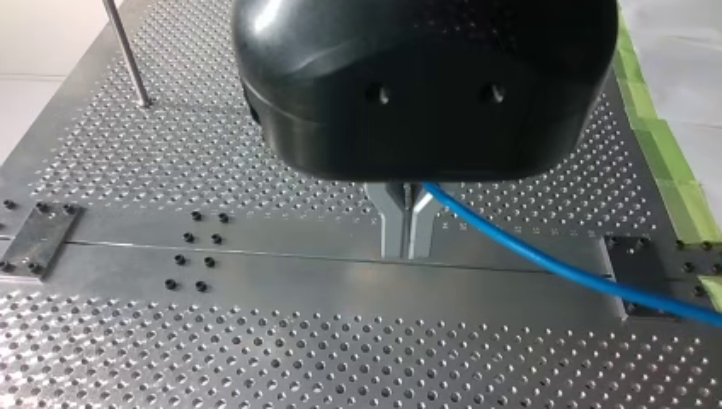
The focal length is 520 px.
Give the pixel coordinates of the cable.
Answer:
(544,259)

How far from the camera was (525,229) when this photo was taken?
575 mm

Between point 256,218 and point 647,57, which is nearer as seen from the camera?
point 256,218

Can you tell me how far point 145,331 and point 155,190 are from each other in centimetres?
18.6

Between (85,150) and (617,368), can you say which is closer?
(617,368)

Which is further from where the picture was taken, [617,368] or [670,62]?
[670,62]

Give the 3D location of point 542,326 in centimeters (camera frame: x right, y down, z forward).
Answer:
(16.8, 10.1, 49.7)

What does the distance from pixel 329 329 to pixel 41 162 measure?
42.1cm

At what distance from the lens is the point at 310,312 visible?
0.501m

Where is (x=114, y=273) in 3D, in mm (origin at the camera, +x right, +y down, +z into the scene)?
(-255, 53, 525)

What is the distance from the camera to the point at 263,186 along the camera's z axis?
610 mm

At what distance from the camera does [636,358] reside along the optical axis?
477 mm

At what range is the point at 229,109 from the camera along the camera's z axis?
70.0 centimetres

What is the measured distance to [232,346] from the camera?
476 millimetres

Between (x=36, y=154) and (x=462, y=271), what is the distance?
53.1 cm

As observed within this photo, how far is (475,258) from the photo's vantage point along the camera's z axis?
54.8cm

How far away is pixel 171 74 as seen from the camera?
750 mm

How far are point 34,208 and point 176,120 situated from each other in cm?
20.0
